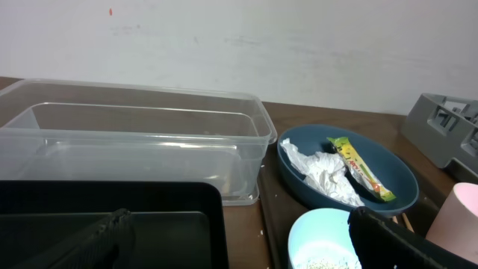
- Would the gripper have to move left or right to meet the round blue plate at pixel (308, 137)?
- Right.
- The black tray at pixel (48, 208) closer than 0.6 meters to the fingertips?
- Yes.
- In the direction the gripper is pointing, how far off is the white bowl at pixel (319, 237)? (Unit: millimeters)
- 120 millimeters.
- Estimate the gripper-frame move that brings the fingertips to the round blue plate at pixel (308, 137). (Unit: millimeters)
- Right 120 millimeters / down 122 millimeters / forward 317 millimeters.
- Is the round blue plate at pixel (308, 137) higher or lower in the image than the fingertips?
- Higher.
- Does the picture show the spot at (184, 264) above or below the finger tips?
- Below.
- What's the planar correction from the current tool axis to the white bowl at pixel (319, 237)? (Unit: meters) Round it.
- Right 0.09 meters / down 0.15 meters.
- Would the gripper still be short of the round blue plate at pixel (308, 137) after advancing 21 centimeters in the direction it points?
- Yes.
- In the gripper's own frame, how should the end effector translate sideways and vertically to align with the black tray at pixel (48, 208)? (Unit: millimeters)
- Left 210 millimeters / down 116 millimeters.
